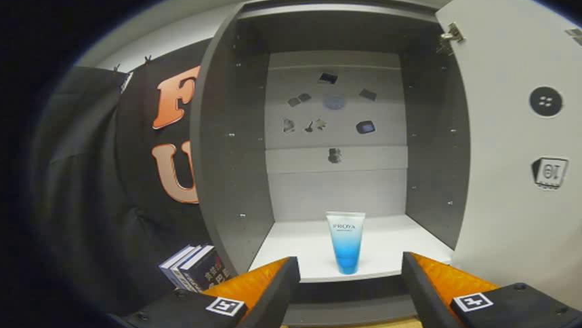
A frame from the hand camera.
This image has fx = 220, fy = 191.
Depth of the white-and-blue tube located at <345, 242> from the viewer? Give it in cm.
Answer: 28.0
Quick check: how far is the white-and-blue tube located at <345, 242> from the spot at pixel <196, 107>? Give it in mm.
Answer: 288
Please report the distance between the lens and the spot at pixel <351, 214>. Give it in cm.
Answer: 27.6
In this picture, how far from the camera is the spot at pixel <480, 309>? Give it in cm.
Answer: 4.2
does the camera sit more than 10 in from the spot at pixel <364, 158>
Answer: Yes.
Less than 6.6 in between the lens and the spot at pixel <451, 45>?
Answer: No.
